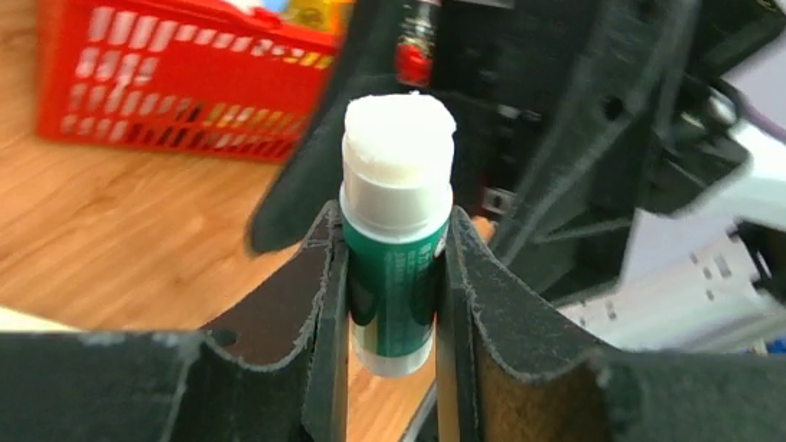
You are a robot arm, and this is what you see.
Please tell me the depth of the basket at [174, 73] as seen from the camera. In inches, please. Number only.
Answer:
20.7
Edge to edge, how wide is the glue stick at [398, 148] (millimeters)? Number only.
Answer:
17
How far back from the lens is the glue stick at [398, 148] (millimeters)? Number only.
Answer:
89
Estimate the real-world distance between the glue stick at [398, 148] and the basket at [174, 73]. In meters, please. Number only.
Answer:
0.481
